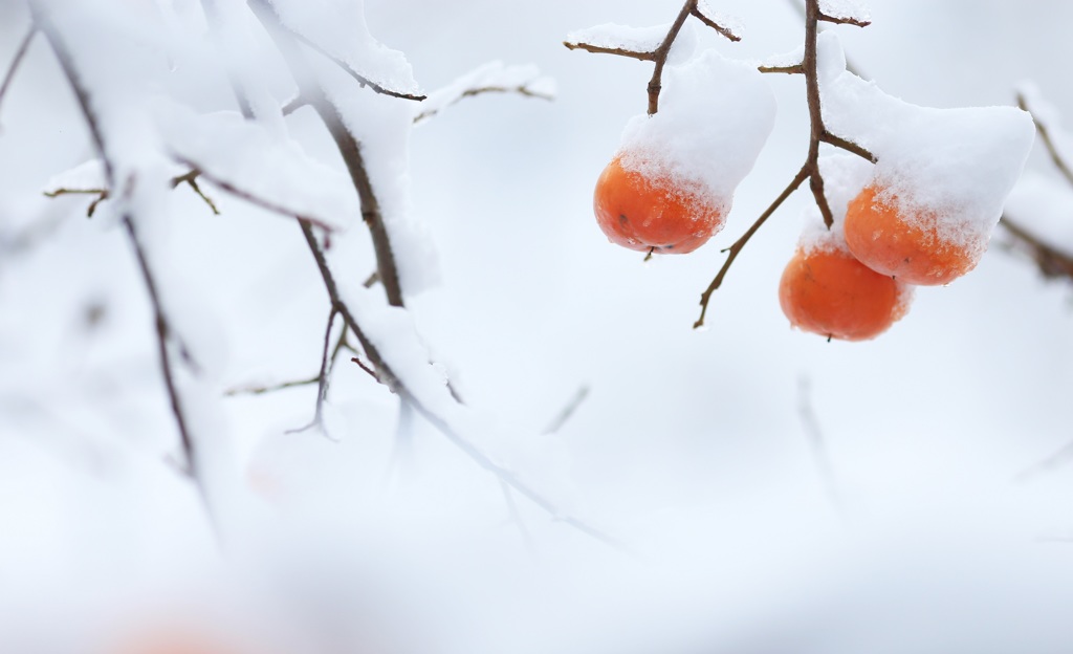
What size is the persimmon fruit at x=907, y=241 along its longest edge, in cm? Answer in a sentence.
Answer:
In real life, the persimmon fruit at x=907, y=241 is about 6.3 centimeters long.
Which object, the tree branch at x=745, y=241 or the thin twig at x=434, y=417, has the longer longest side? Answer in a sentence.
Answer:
The larger object between the tree branch at x=745, y=241 and the thin twig at x=434, y=417 turns out to be the thin twig.
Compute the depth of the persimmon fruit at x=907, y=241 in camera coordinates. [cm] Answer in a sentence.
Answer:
Measured from the camera, the persimmon fruit at x=907, y=241 is 39.7 centimeters away.
